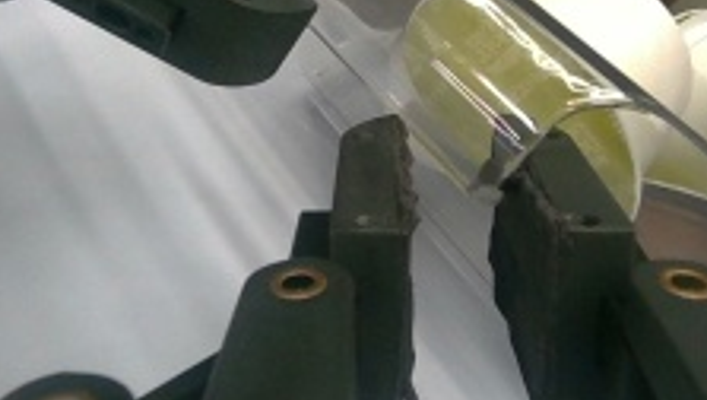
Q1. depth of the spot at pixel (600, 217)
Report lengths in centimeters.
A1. 7.0 centimeters

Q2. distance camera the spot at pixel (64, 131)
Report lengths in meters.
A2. 0.222 meters

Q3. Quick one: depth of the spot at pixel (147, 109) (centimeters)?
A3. 22.3 centimeters

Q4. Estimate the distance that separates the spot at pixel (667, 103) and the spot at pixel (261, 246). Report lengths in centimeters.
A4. 12.2 centimeters

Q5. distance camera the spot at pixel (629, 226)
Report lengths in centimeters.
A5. 6.9 centimeters

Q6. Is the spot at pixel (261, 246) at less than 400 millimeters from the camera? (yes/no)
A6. Yes

